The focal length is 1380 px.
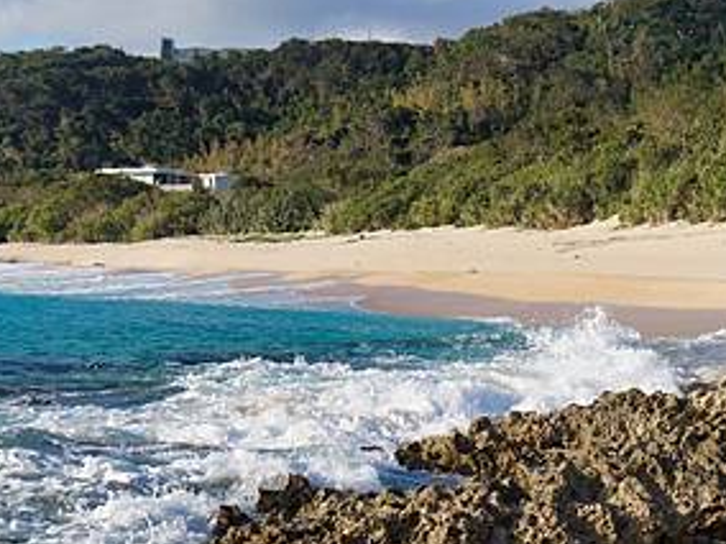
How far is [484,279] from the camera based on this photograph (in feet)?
126

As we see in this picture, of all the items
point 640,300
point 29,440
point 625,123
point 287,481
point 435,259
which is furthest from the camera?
point 625,123

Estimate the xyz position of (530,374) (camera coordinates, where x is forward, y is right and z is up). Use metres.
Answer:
(18.04, 2.18, -1.33)

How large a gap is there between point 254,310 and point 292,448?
2106 centimetres

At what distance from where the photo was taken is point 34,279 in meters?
53.5

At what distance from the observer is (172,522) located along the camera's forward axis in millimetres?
9668

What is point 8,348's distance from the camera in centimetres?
2410

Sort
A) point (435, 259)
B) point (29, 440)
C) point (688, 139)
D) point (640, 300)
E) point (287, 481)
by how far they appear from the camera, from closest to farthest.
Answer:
point (287, 481) → point (29, 440) → point (640, 300) → point (435, 259) → point (688, 139)

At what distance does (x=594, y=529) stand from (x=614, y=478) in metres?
0.69

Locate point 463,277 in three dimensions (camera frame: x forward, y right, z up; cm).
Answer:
(4002, 291, -15)

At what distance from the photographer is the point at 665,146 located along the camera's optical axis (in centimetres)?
5441

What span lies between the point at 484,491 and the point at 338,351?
46.7 ft

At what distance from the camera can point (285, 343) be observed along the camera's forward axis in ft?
81.7

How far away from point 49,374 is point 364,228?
1685 inches

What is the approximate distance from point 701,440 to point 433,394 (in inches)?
210

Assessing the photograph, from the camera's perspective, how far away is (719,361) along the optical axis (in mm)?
19518

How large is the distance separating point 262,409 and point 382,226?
4707 centimetres

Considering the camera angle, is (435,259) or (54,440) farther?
(435,259)

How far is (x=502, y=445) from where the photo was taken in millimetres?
12060

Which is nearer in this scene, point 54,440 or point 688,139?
point 54,440

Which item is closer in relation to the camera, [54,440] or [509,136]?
[54,440]

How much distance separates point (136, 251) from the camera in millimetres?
65438

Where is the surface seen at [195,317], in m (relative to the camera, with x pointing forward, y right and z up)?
(31.25, -3.79, -1.04)
